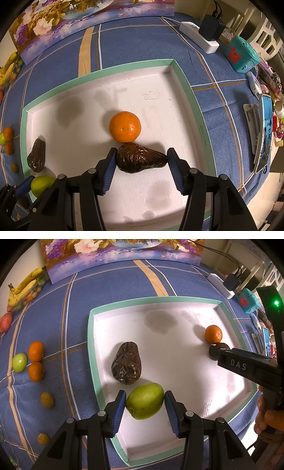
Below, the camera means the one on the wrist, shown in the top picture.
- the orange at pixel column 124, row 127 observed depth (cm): 10.9
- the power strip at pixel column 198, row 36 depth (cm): 17.3
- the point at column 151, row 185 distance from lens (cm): 11.9
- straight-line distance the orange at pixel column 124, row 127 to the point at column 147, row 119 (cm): 4.1
